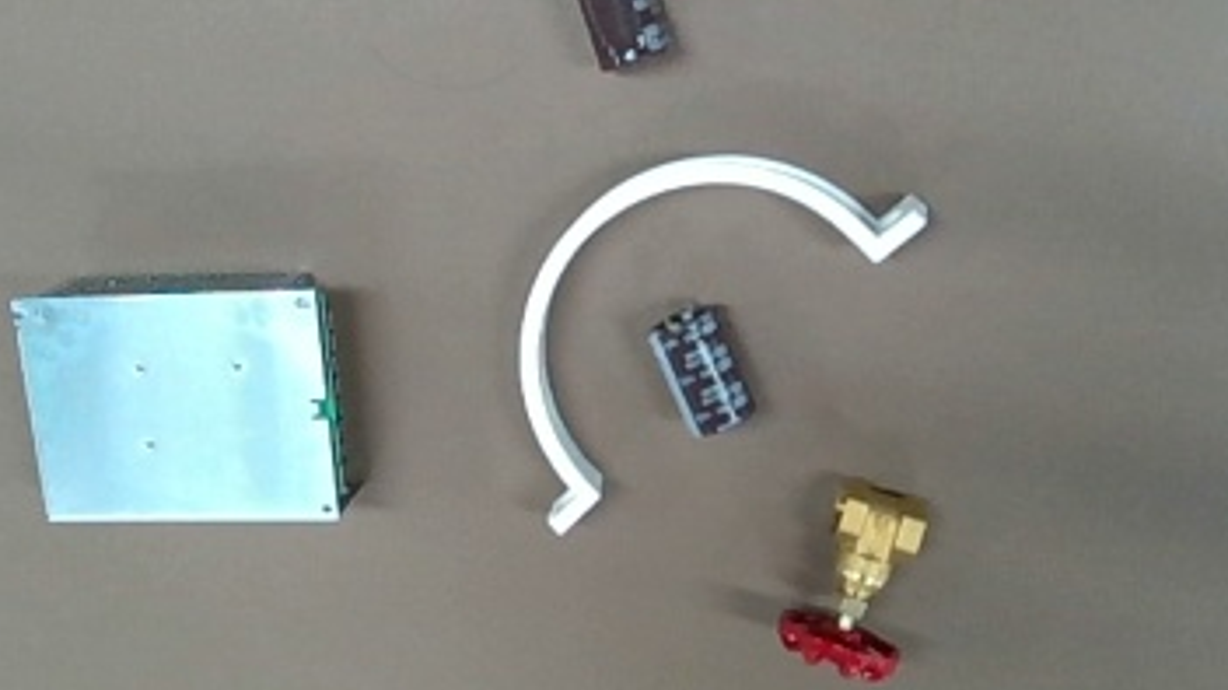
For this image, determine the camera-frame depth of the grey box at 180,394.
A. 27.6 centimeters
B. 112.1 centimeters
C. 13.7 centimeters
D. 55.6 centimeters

D

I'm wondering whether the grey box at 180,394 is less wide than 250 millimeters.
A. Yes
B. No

A

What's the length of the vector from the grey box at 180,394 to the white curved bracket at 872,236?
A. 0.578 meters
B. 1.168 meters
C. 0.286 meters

C

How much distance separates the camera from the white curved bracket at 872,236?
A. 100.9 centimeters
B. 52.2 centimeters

B

